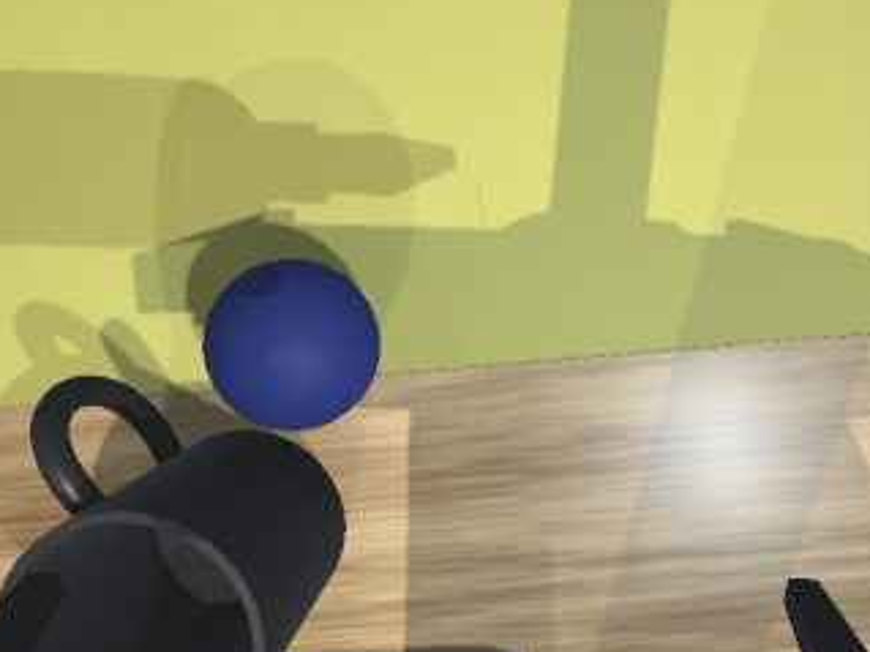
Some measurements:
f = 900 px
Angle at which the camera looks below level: 81°
